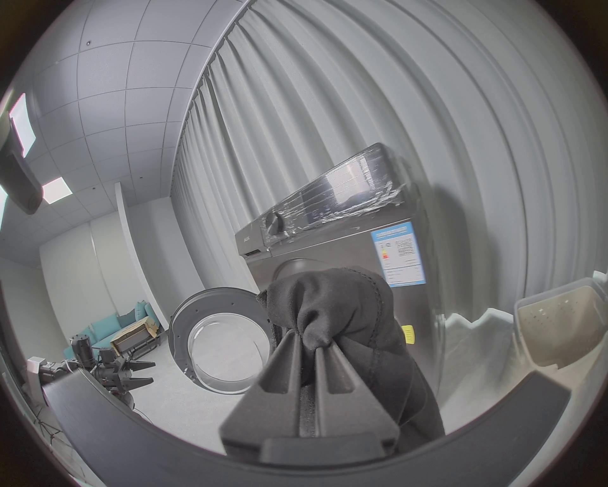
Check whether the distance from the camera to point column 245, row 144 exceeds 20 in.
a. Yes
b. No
a
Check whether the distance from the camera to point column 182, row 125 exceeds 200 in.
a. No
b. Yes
a
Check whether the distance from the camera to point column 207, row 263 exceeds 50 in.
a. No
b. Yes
b
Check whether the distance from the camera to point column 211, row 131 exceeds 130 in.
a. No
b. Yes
a
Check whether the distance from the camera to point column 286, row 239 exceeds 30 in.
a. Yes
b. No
b
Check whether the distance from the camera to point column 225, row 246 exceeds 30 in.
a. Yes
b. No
a
